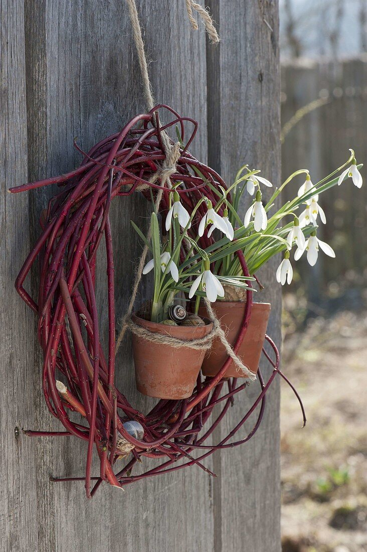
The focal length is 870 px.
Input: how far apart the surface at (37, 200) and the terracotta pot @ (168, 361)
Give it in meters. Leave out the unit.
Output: 0.162
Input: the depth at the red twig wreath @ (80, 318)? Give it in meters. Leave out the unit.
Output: 0.640
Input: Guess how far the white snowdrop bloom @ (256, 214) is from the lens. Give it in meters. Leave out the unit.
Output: 0.682
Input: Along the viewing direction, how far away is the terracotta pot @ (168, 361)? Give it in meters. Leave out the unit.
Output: 0.684
